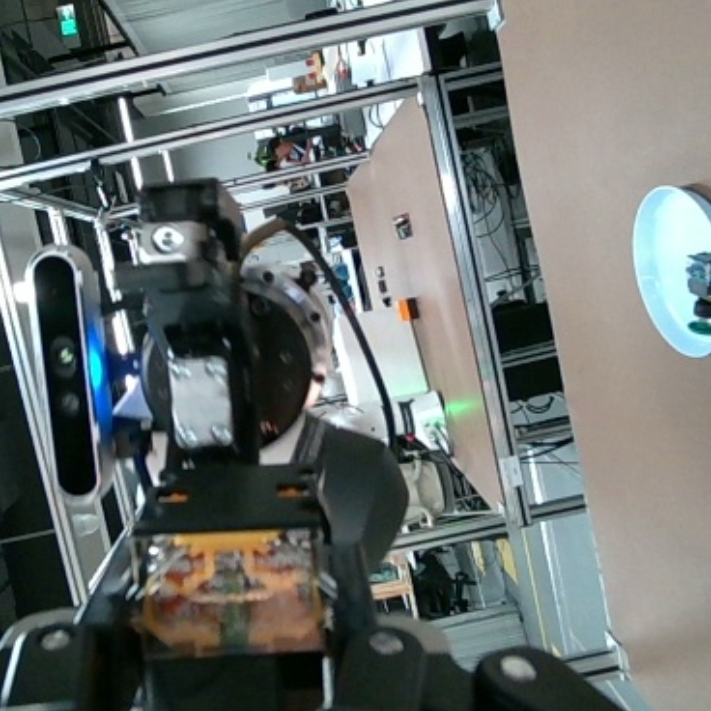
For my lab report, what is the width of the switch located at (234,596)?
2 cm
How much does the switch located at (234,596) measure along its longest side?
3 cm
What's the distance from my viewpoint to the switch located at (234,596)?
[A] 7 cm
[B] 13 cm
B
